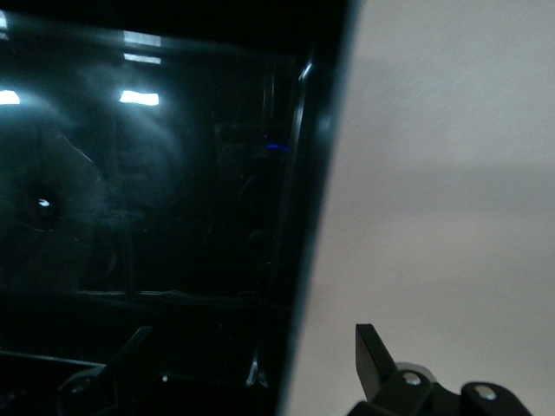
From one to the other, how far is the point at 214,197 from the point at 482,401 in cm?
16.0

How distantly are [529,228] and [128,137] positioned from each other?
0.844 feet

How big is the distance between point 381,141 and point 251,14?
10.5 centimetres

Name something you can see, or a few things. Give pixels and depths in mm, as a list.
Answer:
- box (174,217): 206 mm

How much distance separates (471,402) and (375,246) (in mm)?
131

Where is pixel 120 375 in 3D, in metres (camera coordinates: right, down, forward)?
(-0.055, 0.058, 0.115)

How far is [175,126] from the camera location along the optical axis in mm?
196

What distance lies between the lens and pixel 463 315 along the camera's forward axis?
0.749ft

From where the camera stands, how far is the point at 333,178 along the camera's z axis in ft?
0.69

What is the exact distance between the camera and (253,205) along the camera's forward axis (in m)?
0.21

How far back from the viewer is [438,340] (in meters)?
0.23

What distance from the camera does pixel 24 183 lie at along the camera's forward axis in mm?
199

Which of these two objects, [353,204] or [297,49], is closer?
[297,49]

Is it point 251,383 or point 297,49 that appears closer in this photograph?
point 297,49

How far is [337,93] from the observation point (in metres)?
0.20

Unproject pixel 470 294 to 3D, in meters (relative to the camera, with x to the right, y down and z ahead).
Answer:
(0.129, 0.057, 0.225)

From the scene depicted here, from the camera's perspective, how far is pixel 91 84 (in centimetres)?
19.0

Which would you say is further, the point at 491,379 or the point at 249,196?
the point at 491,379
